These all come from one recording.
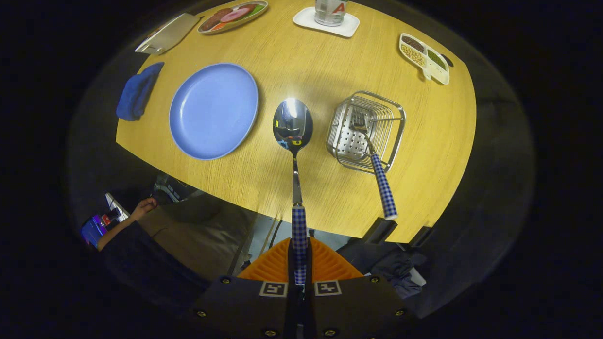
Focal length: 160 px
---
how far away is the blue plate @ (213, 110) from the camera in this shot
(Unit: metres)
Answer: Looks like 0.254 m.
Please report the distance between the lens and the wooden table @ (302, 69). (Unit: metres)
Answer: Maybe 0.235 m.
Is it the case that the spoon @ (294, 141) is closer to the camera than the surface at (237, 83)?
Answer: Yes.
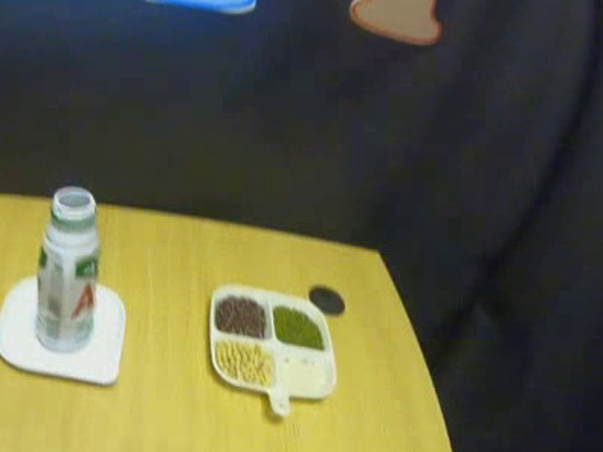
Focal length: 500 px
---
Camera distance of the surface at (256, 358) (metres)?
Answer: 0.555 m, roughly.
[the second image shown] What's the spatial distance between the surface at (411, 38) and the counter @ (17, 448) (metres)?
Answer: About 0.719 m, straight-line.
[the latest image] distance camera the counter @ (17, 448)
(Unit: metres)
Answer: Roughly 0.354 m from the viewpoint.
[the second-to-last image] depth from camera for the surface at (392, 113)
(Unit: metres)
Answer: Its depth is about 0.247 m.
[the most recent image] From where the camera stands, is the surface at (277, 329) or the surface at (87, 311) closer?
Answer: Looks like the surface at (87, 311).
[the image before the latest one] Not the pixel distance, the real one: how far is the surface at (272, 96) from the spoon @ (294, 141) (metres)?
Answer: I get 0.149 m.
